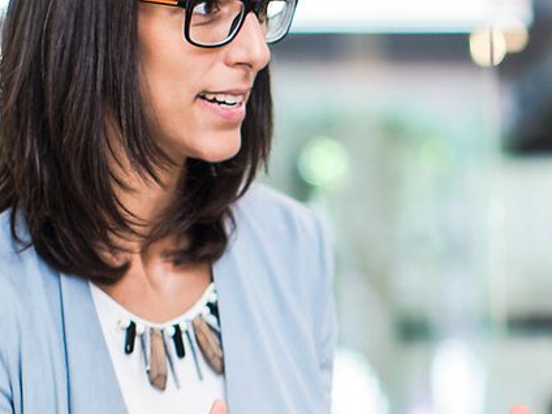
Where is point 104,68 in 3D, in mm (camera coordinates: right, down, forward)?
(-159, -131, 1700)

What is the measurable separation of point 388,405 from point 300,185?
0.69 metres

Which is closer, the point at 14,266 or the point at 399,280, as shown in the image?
the point at 14,266

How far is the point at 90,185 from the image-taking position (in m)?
1.71

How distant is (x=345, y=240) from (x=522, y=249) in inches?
20.7

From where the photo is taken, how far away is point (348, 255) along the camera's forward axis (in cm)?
517

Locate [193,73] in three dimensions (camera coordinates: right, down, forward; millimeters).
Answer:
(-77, -128, 1709)

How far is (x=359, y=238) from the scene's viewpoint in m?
5.17

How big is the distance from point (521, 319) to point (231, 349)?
3466mm

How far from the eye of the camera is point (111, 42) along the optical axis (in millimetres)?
1699

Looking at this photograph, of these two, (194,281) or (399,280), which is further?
(399,280)

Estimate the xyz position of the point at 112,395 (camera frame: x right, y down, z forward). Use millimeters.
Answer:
(-150, 176, 1666)

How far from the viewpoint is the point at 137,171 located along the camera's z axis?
1.75 metres

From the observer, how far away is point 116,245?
1.72m

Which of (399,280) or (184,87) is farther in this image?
(399,280)

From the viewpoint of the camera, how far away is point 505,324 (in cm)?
512

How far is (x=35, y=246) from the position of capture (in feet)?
5.56

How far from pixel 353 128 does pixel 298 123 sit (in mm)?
162

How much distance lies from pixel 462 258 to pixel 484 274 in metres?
0.08

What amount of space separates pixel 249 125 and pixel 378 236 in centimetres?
332

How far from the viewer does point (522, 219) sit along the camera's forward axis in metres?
5.15
